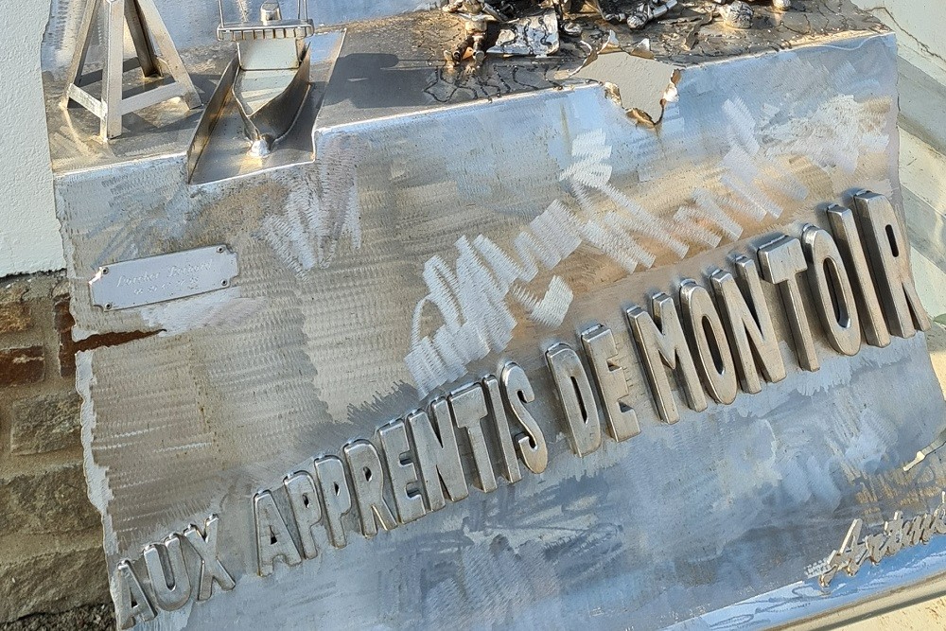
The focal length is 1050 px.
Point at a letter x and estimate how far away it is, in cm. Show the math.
Location: (208, 558)
Edge pixels: (207, 517), (209, 597)
Size in the image = sqrt((209 - 207)^2 + (597 - 517)^2) = 80 px
True size: about 4.9 cm
Distance = focal length * true size / size in the image = 1050 * 4.9 / 80 = 64.3 cm
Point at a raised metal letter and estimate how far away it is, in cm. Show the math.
Location: (890, 264)
Edge pixels: (867, 192), (911, 336)
Size in the image = sqrt((911 - 867)^2 + (336 - 192)^2) = 151 px
True size: about 10.7 cm
Distance = focal length * true size / size in the image = 1050 * 10.7 / 151 = 74.4 cm
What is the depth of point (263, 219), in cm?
62.4
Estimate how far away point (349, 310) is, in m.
0.648
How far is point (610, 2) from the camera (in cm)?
76.2
